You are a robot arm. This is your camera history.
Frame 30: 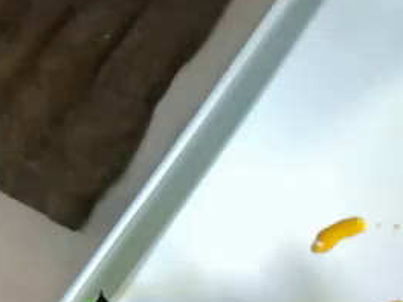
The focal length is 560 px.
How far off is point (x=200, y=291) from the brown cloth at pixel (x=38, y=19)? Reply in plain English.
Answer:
About 14.5 cm apart.
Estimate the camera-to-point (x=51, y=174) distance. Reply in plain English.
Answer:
Maybe 23.5 cm.
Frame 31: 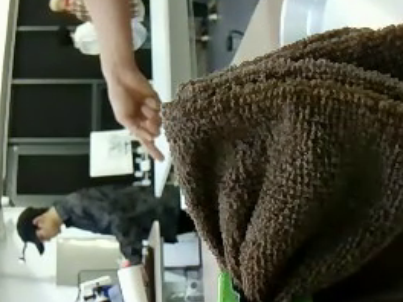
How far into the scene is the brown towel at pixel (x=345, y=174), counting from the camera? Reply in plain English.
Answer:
Somewhere near 11.2 cm.
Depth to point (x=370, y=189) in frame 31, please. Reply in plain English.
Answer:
11.3 cm or so.
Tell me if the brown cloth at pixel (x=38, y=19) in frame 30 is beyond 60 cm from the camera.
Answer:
no
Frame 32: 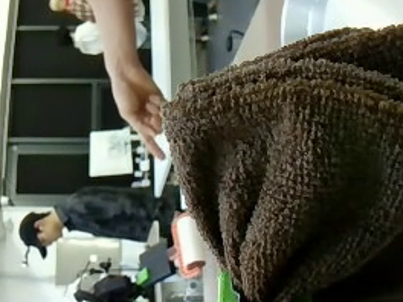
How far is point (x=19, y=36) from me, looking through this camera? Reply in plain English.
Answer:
Close to 621.5 cm.
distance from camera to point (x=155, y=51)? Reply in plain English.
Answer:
I'd estimate 230.3 cm.
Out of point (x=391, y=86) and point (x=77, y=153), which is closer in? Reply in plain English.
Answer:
Point (x=391, y=86) sits closer.
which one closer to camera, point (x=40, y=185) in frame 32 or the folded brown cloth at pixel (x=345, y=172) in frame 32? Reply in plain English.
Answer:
That's the folded brown cloth at pixel (x=345, y=172) in frame 32.
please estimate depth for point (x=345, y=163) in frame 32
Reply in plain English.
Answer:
11.1 cm or so.
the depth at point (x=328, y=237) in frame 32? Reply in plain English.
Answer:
11.8 cm, roughly.
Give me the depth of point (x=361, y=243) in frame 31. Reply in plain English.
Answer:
Point (x=361, y=243) in frame 31 sits about 11.6 cm away.
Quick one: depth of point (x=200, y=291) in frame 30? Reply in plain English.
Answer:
The camera is 24.1 cm from point (x=200, y=291) in frame 30.
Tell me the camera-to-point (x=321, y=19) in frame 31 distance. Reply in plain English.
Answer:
About 53.6 cm.
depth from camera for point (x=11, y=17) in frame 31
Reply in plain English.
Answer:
Somewhere near 597.3 cm.
